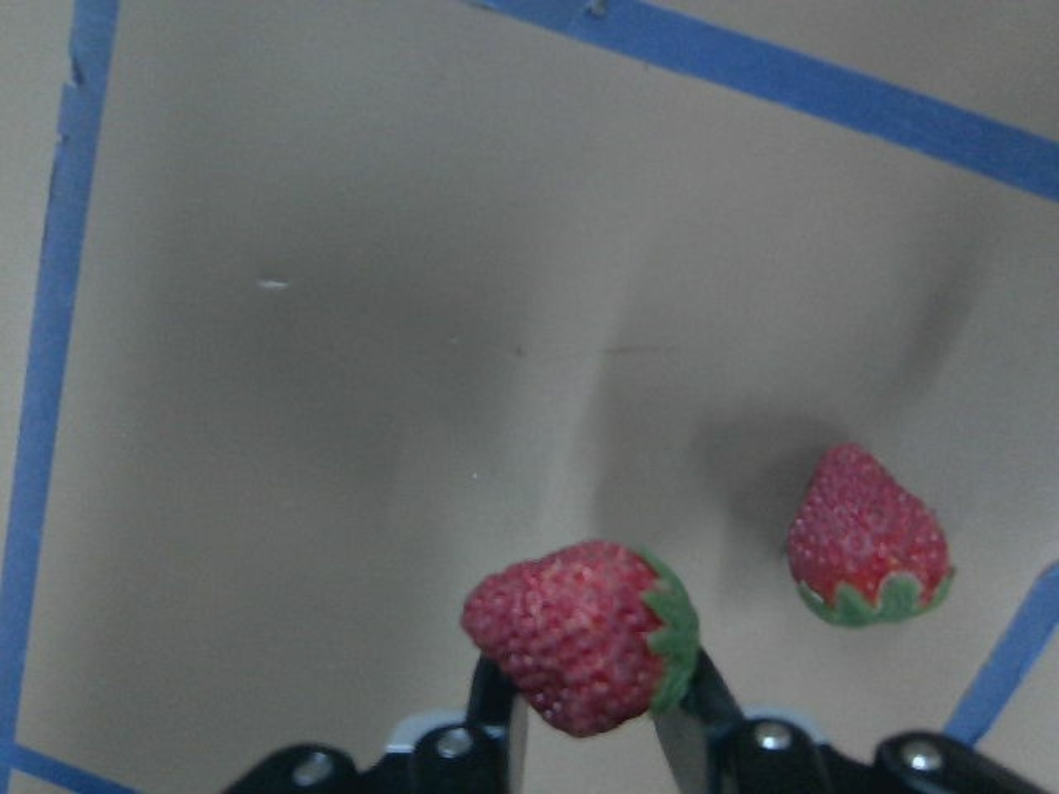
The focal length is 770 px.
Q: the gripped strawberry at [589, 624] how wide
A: Looks like 0.03 m.
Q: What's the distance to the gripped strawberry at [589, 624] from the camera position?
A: Somewhere near 0.12 m.
